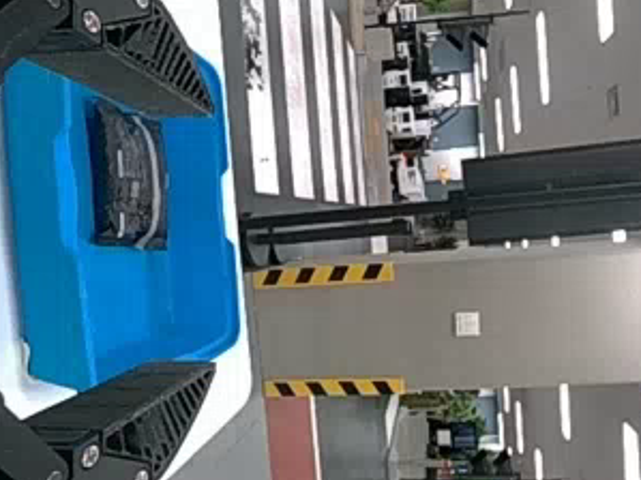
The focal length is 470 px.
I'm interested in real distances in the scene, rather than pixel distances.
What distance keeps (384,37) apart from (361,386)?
584.4 centimetres

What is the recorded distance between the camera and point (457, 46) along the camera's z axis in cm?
678.9

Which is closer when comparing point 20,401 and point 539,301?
point 20,401

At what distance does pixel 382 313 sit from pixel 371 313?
0.193ft

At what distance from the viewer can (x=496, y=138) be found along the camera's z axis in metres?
8.469

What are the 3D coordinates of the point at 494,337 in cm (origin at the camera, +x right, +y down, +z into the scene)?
(91.4, 51.5, 236.1)

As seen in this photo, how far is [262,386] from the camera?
105.59 inches

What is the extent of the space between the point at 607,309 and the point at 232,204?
7.230 feet

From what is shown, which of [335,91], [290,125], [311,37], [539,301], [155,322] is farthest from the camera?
[335,91]

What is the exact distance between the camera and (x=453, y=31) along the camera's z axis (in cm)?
671.5

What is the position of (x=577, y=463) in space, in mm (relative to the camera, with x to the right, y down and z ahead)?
(3286, 2883, 5587)

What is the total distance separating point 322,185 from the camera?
432.0 centimetres

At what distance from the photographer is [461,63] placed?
8.724 meters

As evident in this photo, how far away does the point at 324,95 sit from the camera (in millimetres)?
4632

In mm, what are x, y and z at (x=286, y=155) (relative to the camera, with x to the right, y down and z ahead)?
(-236, -610, 3400)

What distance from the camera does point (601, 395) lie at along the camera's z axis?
4626mm

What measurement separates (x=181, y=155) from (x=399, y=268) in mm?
2025

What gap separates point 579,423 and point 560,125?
376.0 cm

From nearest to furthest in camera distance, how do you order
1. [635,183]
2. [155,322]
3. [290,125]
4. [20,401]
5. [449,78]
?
[20,401]
[155,322]
[635,183]
[290,125]
[449,78]

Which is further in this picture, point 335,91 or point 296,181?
point 335,91

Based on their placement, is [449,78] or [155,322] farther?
[449,78]

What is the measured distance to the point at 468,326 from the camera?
2390 mm

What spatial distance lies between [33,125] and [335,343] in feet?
7.682
